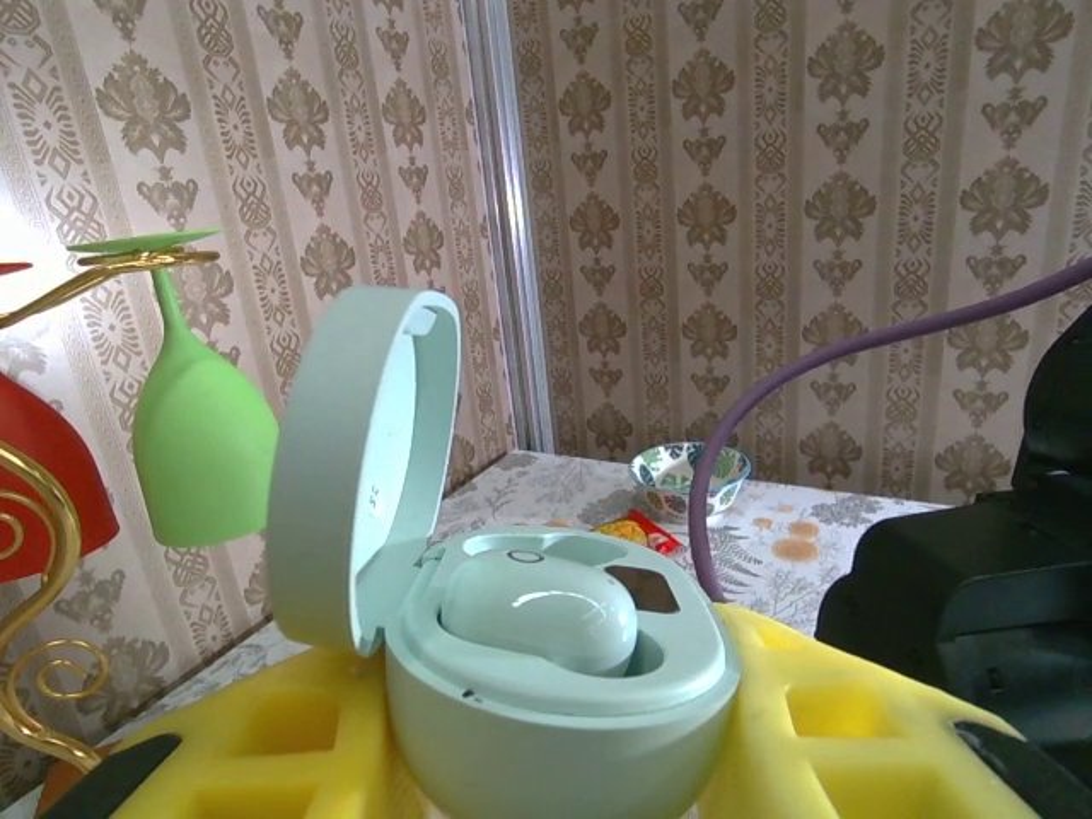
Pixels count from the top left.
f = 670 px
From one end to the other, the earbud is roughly 21 mm.
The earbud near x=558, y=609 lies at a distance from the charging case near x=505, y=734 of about 13 mm.
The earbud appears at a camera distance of 67 mm.
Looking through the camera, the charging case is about 57 mm away.
